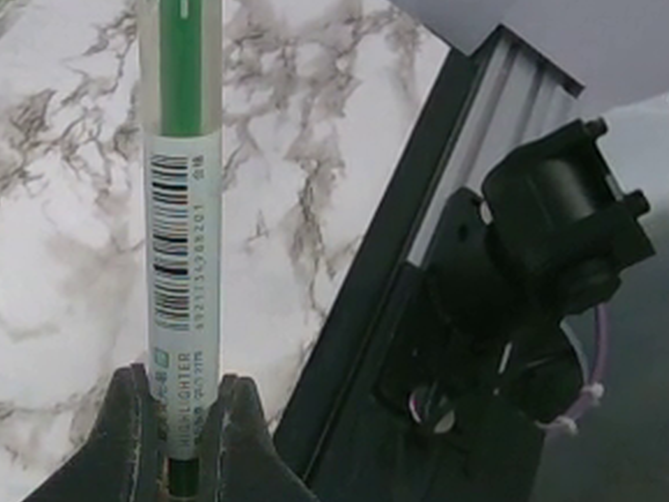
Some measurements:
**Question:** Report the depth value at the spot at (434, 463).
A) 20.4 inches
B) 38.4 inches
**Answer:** A

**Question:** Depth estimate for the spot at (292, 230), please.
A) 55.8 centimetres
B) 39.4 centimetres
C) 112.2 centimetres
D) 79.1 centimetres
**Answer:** A

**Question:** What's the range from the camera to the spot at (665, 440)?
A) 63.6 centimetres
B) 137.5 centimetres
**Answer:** A

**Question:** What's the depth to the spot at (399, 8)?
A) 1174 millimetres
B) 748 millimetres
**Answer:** B

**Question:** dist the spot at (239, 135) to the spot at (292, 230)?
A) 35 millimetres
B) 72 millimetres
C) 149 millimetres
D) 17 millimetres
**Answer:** B

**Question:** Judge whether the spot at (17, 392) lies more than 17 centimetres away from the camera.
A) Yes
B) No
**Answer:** A

